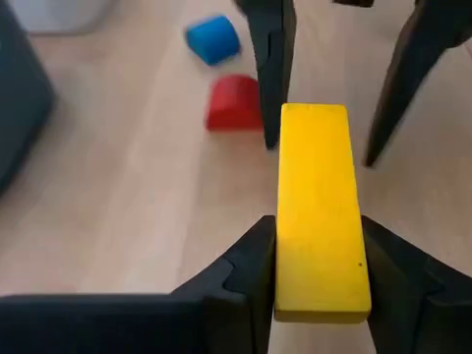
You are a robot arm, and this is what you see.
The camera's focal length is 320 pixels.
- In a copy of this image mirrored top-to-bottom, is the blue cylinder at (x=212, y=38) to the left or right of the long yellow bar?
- left
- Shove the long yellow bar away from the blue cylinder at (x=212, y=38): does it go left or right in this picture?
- right
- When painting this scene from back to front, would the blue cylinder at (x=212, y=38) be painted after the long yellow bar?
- no
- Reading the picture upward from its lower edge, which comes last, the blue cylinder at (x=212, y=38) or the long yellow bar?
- the blue cylinder
